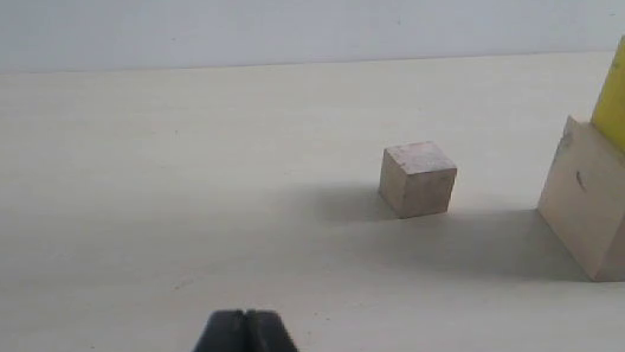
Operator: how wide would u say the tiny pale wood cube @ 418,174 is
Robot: 2.1 inches
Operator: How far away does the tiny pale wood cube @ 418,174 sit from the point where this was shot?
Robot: 16.4 inches
